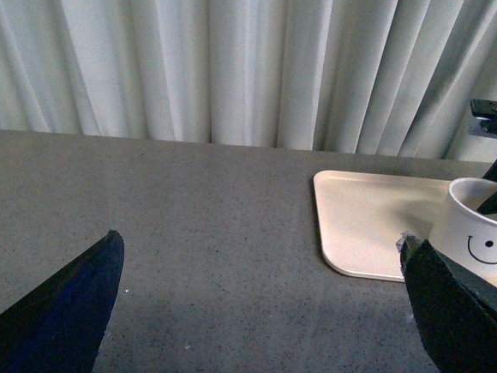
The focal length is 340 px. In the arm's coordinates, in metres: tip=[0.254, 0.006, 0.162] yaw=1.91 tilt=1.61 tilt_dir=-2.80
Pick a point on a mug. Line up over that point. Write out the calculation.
Mug: at (465, 235)
Where the gripper would land: below the picture
Error right in the picture ~ 0.245 m
Error up in the picture ~ 0.201 m
Picture right, in the arm's axes = (cos(yaw), sin(yaw)) = (cos(1.91), sin(1.91)) = (-0.333, 0.943)
Picture up, in the arm's axes = (-sin(yaw), cos(yaw)) = (-0.943, -0.333)
Move = error right * picture right + error up * picture up = 0.245 * (-0.333, 0.943) + 0.201 * (-0.943, -0.333) = (-0.271, 0.164) m
Goal = tip + move = (0.254, 0.006) + (-0.271, 0.164) = (-0.017, 0.170) m
Length of the move = sqrt((-0.271)**2 + 0.164**2) = 0.317 m
Lined up before the move (within 0.02 m)? 0.317 >= 0.02, so no
